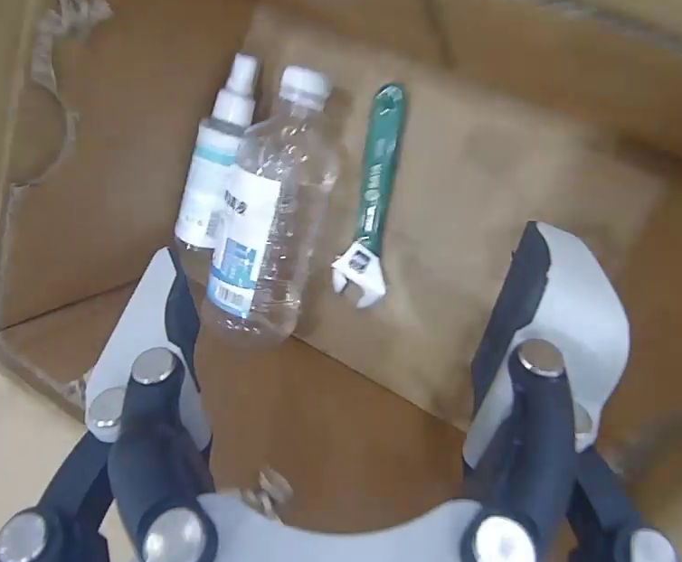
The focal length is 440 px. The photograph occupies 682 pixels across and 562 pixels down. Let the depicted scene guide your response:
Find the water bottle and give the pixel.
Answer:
(276, 213)

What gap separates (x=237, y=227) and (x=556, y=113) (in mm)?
200

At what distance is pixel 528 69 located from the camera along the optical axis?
0.177 meters

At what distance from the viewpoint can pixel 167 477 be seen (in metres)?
0.068

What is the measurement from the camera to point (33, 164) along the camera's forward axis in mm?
202

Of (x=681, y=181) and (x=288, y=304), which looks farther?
(x=288, y=304)

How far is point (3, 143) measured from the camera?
18.5 centimetres

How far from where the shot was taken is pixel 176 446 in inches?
2.87

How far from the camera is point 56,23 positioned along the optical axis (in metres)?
0.173

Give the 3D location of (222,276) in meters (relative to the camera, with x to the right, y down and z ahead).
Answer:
(-0.078, -0.002, 0.275)

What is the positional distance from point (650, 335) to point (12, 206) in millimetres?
301

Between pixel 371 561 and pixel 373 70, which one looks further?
pixel 373 70

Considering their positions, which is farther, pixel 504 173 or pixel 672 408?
pixel 504 173

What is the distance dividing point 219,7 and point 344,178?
0.131 metres

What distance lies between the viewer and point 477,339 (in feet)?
0.980

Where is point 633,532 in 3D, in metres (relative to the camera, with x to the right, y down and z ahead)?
(0.050, 0.044, 0.074)

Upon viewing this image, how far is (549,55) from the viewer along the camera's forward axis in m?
0.147

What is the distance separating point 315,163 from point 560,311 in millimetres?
219
